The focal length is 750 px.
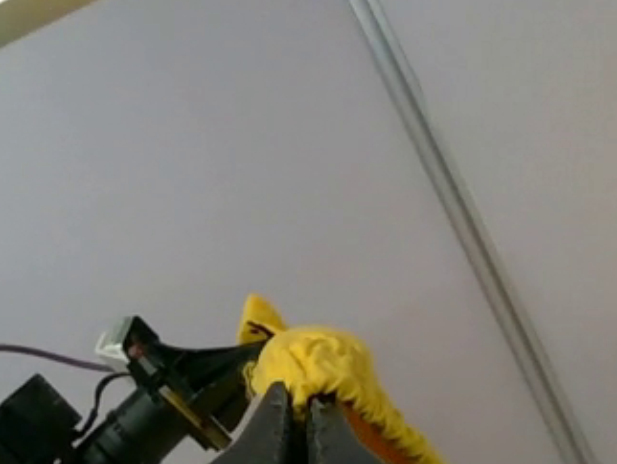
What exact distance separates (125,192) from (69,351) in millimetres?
182

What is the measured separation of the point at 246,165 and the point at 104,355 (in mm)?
313

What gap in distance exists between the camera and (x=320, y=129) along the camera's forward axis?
0.86 m

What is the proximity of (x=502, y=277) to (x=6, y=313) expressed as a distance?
0.54m

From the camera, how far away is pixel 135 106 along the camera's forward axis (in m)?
0.84

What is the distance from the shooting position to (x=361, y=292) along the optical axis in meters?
0.88

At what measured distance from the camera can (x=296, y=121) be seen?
33.80 inches

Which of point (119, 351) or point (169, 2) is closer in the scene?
point (119, 351)

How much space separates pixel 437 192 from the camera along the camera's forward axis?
0.88 metres

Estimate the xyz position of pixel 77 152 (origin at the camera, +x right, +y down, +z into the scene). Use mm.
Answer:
(-248, -86, 835)

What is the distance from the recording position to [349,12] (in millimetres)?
858

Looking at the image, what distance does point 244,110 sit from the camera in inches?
33.55

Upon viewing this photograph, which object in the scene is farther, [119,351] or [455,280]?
[455,280]

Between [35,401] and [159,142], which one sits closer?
[35,401]

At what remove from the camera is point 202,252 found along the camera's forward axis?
85.6 centimetres

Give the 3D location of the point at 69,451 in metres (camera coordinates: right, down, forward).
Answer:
(-0.176, 0.158, 0.561)

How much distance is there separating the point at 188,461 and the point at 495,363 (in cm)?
36.6

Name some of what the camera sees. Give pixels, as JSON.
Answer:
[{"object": "yellow shorts", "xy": [326, 369]}]
